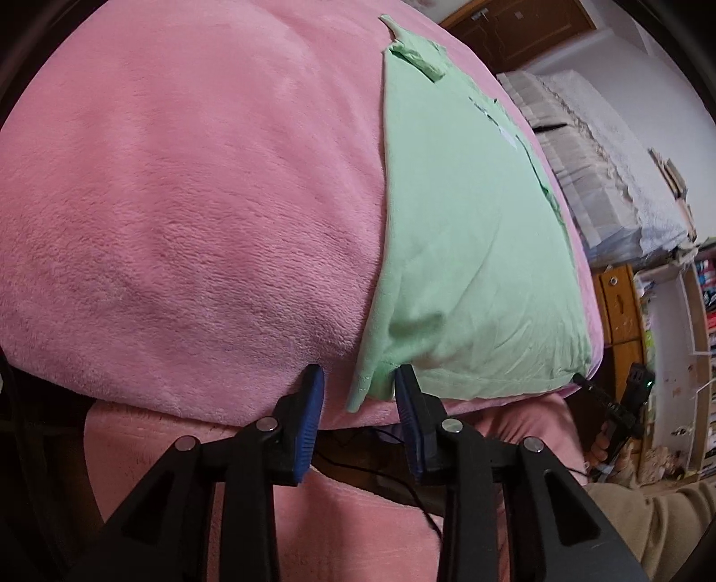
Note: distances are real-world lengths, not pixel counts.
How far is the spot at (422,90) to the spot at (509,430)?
Approx. 473 mm

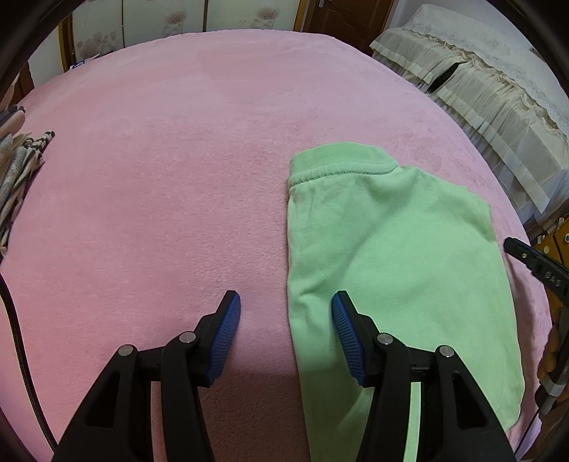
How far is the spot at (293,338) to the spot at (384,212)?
Approx. 104 mm

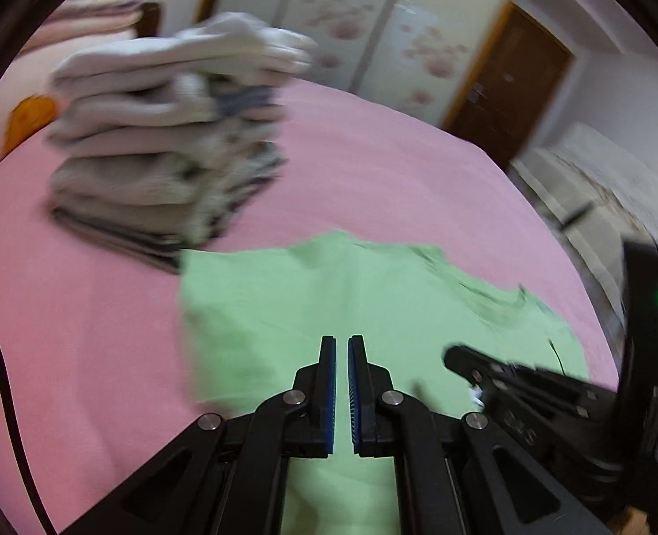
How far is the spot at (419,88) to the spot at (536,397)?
Approx. 2059 mm

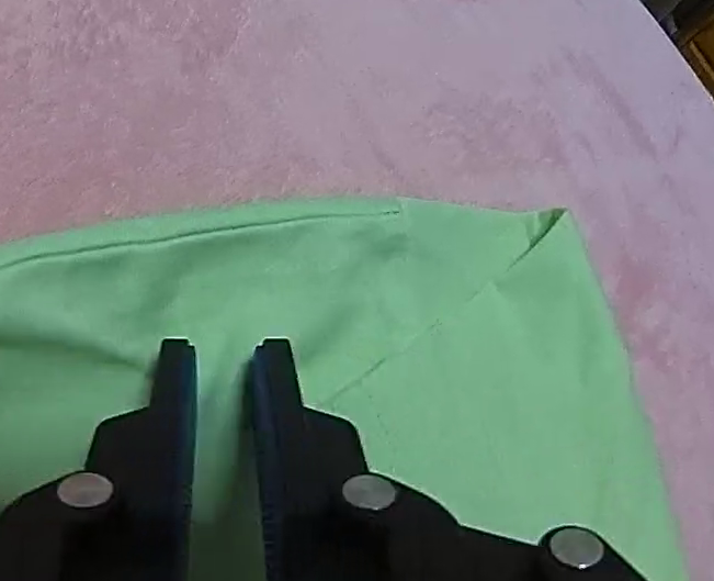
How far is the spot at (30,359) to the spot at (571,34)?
Approx. 220 mm

